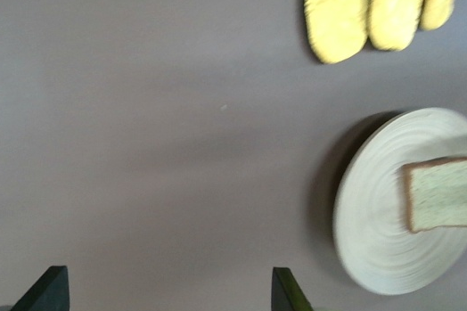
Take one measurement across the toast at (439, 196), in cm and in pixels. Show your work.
Real span ≈ 11.6 cm
Endpoints: (436, 158), (442, 227)
Span in the image = √((442 - 436)² + (227 - 158)²) = 69 px
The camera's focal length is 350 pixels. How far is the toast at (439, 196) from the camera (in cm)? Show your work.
Distance from the camera = focal length × real span / span in the image = 350 × 11.6 / 69 = 58.8 cm
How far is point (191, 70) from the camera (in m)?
0.432
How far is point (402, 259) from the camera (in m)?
0.570
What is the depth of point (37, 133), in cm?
39.3
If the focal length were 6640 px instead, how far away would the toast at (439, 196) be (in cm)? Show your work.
Distance from the camera = focal length × real span / span in the image = 6640 × 11.6 / 69 = 1116.3 cm
